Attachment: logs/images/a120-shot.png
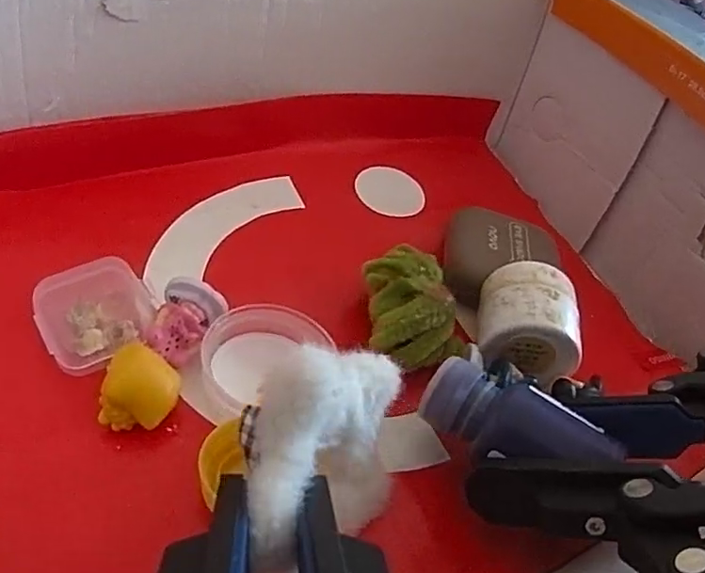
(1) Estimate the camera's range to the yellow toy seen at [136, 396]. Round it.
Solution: Looking through the camera, the yellow toy seen at [136, 396] is about 6 inches away.
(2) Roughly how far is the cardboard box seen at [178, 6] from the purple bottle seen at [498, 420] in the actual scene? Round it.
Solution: The purple bottle seen at [498, 420] lies at a distance from the cardboard box seen at [178, 6] of about 7 inches.
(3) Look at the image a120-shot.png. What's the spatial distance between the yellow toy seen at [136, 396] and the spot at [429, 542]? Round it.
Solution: The distance of the yellow toy seen at [136, 396] from the spot at [429, 542] is about 4 inches.
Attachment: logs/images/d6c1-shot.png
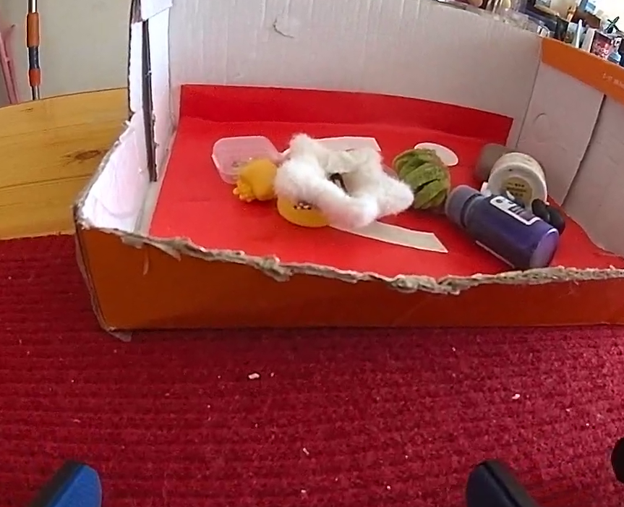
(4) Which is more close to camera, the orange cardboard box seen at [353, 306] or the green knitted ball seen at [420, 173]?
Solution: The nearer to the camera, of the orange cardboard box seen at [353, 306] and the green knitted ball seen at [420, 173], is the orange cardboard box.
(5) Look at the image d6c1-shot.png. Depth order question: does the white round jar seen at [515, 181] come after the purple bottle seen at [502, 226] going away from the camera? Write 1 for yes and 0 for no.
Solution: 1
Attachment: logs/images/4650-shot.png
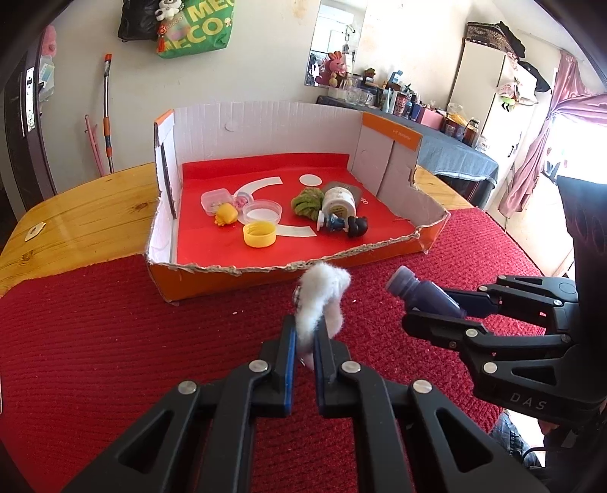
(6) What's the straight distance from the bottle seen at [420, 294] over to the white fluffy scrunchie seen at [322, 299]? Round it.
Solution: The segment joining the bottle seen at [420, 294] and the white fluffy scrunchie seen at [322, 299] has a length of 3 inches.
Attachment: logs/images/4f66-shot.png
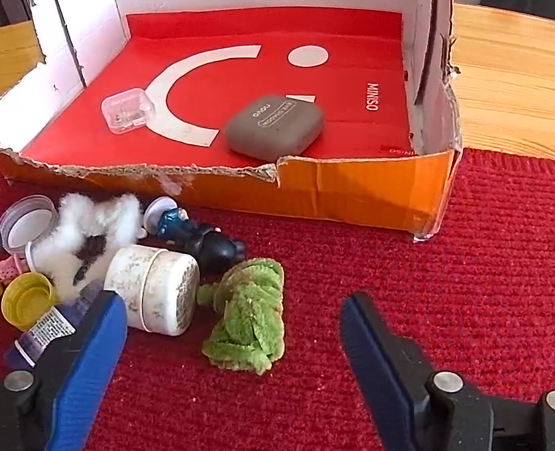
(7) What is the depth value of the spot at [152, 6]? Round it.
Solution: The camera is separated from the spot at [152, 6] by 13 inches.
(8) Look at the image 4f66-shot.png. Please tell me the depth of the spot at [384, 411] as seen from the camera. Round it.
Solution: Looking through the camera, the spot at [384, 411] is about 3 inches away.
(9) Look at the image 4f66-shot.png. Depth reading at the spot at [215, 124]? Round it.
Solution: The camera sees the spot at [215, 124] at a depth of 10 inches.
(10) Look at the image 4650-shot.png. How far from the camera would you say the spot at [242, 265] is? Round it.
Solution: The depth of the spot at [242, 265] is 7 inches.
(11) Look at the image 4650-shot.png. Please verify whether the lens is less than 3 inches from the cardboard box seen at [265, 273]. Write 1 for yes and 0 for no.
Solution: 0
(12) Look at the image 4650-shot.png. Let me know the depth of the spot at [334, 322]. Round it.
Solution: In camera coordinates, the spot at [334, 322] has a depth of 5 inches.
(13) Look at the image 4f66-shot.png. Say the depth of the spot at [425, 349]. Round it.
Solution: The distance between the camera and the spot at [425, 349] comes out to 6 inches.
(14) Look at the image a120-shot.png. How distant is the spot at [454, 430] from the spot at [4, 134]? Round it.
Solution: The distance separating the spot at [4, 134] and the spot at [454, 430] is roughly 7 inches.
